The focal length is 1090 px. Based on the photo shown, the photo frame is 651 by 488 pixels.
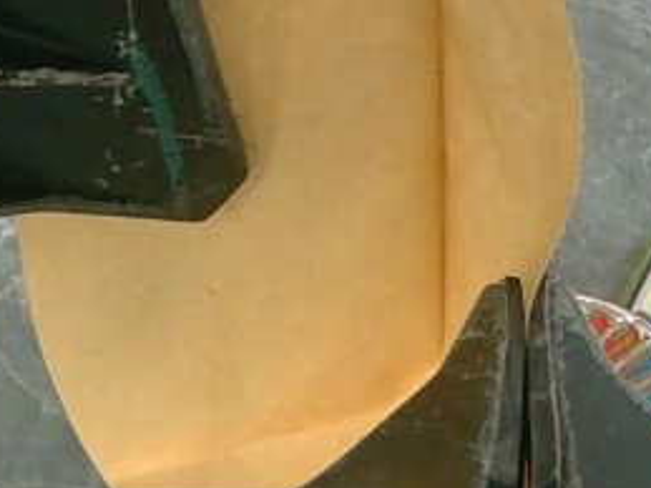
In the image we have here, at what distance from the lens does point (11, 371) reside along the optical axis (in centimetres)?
41.9

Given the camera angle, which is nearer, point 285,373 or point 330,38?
point 330,38

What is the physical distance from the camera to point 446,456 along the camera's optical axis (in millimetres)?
86

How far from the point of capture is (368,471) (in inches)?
3.33

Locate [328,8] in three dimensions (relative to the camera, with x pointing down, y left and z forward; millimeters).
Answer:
(-32, -1, 150)

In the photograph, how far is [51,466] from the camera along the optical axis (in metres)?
0.414

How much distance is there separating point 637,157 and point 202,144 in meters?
0.391

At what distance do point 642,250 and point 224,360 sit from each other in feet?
1.166

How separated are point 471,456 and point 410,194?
77 mm

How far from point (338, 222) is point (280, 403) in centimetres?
3.2

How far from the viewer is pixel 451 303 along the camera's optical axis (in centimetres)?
16.0

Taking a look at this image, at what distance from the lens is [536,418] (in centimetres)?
9.6

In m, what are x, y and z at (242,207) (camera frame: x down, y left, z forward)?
(-0.005, 0.011, 0.164)

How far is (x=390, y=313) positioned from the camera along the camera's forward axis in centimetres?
16.5

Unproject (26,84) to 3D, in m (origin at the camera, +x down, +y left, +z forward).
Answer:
(-0.018, 0.032, 0.129)

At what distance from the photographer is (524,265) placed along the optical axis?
0.144 meters

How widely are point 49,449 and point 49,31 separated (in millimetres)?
314

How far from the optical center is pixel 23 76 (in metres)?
0.128
